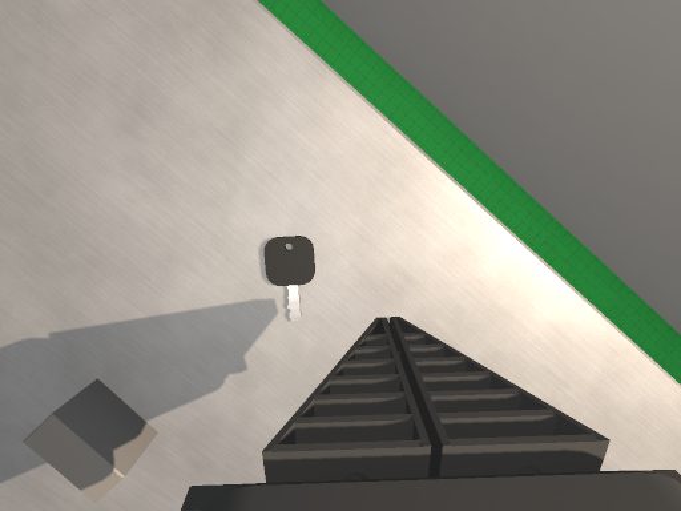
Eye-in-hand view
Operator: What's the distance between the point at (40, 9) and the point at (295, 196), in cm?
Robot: 15.4 centimeters
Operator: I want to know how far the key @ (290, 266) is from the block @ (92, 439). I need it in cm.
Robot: 13.3 centimeters
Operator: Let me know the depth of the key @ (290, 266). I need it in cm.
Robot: 20.0 centimeters
